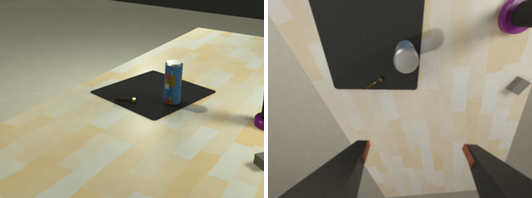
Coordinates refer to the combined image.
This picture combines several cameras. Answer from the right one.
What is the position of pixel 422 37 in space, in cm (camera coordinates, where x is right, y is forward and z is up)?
(6.6, 35.8, 17.5)

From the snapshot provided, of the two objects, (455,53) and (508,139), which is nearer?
(455,53)

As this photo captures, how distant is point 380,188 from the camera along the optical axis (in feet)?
2.697

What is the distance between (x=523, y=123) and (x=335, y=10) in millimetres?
1850

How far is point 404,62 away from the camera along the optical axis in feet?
0.850

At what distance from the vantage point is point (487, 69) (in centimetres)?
40.3

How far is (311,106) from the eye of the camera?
1255 mm

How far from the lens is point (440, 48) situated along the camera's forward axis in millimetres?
372

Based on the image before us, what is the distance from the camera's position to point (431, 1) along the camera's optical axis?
315 millimetres

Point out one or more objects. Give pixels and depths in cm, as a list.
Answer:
- can (406, 57): 25.4 cm
- bolt (375, 83): 41.9 cm
- block (518, 85): 40.4 cm

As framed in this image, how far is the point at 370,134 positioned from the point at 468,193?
2569 mm

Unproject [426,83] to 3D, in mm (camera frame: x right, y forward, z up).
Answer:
(93, 432, 52)

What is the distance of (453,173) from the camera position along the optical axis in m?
0.718

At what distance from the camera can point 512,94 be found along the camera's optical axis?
1.473 feet

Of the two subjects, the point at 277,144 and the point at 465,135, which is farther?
the point at 277,144

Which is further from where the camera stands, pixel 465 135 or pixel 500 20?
pixel 465 135

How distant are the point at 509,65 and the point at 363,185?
247.1 cm

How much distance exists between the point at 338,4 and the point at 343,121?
0.404m
